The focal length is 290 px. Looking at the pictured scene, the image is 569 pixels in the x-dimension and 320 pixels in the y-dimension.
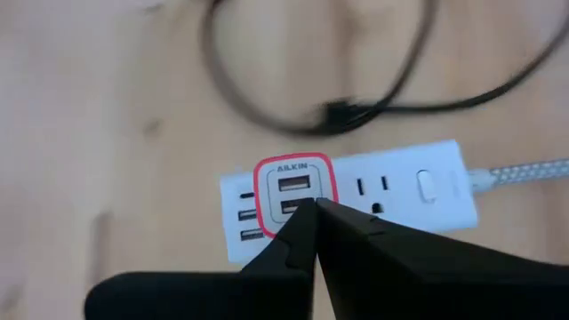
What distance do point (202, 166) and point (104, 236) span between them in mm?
72

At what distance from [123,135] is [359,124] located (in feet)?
0.478

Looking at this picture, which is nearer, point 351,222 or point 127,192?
point 351,222

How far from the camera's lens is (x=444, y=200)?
0.388ft

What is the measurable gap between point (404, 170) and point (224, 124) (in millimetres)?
106

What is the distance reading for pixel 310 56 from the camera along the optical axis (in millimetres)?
177

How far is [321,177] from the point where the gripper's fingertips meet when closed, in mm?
15

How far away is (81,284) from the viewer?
169mm

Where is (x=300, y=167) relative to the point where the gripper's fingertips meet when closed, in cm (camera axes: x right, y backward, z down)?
(-0.5, -0.9, -1.6)

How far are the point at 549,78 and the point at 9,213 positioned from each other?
336mm

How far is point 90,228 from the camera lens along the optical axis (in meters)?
0.173

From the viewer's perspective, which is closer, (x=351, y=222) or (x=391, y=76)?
(x=351, y=222)

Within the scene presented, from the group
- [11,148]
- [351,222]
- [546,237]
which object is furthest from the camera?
[11,148]

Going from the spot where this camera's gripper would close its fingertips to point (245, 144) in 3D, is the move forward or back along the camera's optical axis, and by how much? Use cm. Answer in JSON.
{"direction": "forward", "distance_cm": 6.4}

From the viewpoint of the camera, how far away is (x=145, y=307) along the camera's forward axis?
35 mm

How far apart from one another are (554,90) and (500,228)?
8.7 cm

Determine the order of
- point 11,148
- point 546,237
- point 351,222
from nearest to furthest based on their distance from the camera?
point 351,222
point 546,237
point 11,148

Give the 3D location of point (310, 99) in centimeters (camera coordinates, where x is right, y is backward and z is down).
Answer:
(1.5, -17.4, -3.8)

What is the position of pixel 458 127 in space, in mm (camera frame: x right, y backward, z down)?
(100, -167, -20)

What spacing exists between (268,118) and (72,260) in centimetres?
14.6

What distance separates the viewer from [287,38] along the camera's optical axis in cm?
18.0

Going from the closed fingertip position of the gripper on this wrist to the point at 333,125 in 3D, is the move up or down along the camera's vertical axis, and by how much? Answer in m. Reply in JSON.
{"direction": "up", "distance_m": 0.040}

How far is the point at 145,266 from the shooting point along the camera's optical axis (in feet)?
0.552

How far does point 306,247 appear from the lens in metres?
0.067

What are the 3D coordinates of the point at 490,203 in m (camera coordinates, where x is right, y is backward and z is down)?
(0.115, -0.161, 0.023)

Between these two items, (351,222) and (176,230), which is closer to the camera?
(351,222)

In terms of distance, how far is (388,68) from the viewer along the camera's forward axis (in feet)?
0.569
